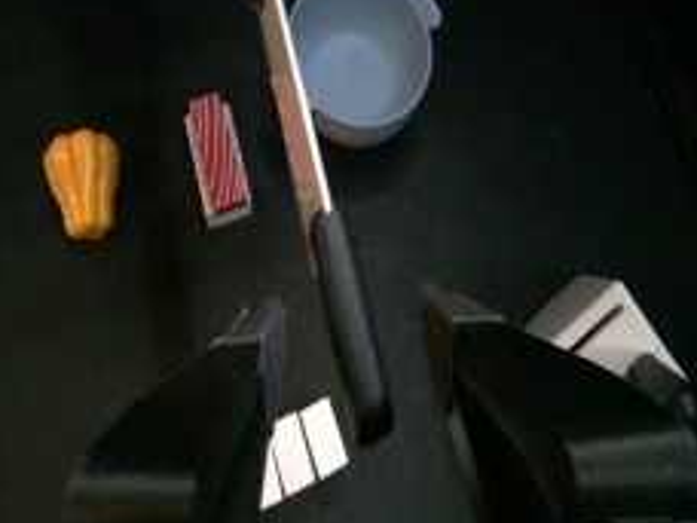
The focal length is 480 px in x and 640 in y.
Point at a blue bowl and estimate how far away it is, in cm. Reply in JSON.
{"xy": [365, 53], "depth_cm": 52.1}
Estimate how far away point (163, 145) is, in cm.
48.0
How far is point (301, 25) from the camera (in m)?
0.490
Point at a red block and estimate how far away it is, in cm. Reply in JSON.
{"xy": [221, 154], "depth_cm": 44.6}
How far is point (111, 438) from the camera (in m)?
0.079
